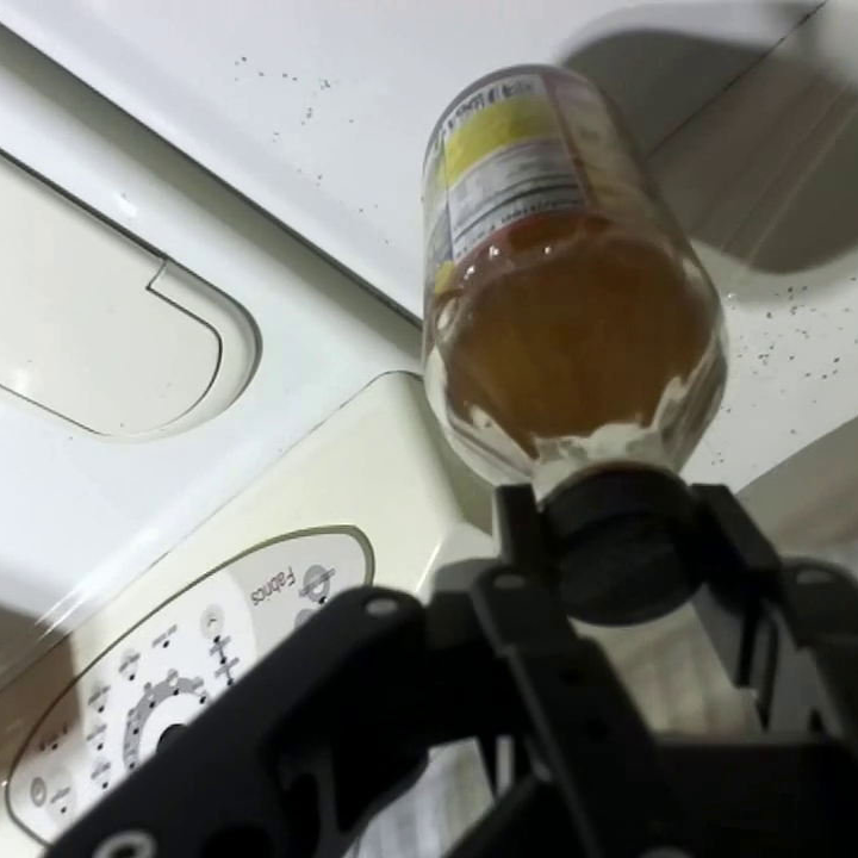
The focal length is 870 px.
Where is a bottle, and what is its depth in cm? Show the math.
Location: (573, 317)
Edge pixels: (424, 306), (691, 248)
Size in pixels = sqrt((691 - 424)**2 + (306 - 248)**2) = 273 px
Real size ~ 6.2 cm
Distance from the camera = focal length * real size / size in pixels = 870 * 6.2 / 273 = 19.8 cm
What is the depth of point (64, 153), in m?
0.331
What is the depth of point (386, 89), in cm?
33.5
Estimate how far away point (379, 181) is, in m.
0.362
